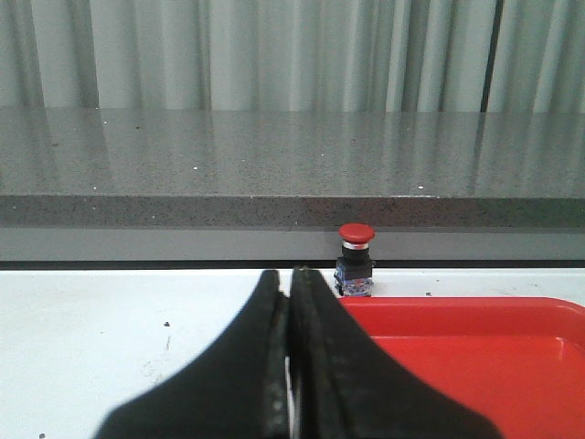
Give me the range from the camera to point (236, 283). I need it in inches. Just the number.
Answer:
20.3
Calculate the distance from point (238, 58) to point (367, 62). I need it in inches. Just the number.
Answer:
11.0
Estimate the true distance between the red button at (356, 261) and point (140, 207). I need it in inches. Just the number.
Answer:
10.0
Would you say point (224, 31) is behind the red tray at (475, 357), depth-wise, from the camera's view?
Answer:
yes
